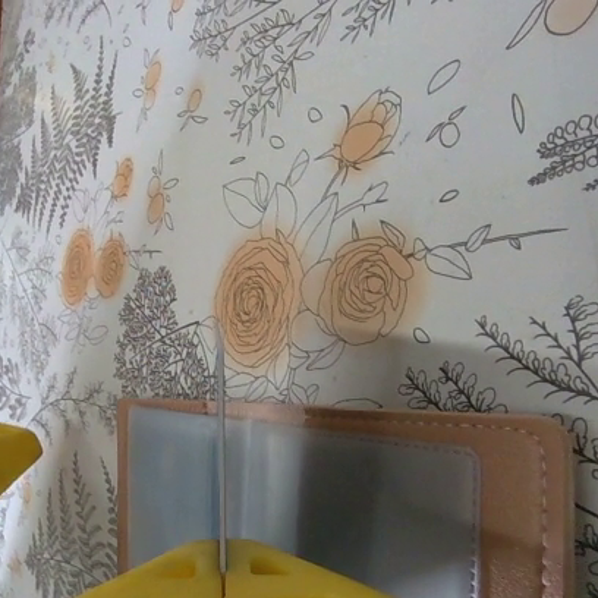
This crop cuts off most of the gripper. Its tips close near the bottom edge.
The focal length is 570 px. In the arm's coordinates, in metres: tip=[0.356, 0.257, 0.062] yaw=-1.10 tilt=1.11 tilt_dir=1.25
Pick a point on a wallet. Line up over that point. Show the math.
Wallet: at (440, 509)
Where the gripper would land: (399, 551)
Error right in the image ~ 0.011 m
Error up in the image ~ 0.009 m
Image right, in the arm's axes = (cos(yaw), sin(yaw)) = (cos(-1.10), sin(-1.10)) = (0.454, -0.891)
Image up, in the arm's axes = (-sin(yaw), cos(yaw)) = (0.891, 0.454)
Move = error right * image right + error up * image up = 0.011 * (0.454, -0.891) + 0.009 * (0.891, 0.454) = (0.013, -0.006) m
New position = tip + move = (0.356, 0.257) + (0.013, -0.006) = (0.369, 0.251) m
Distance to move = sqrt(0.013**2 + (-0.006)**2) = 0.014 m
Lined up before moving (within 0.02 m)? 0.014 < 0.02, so yes
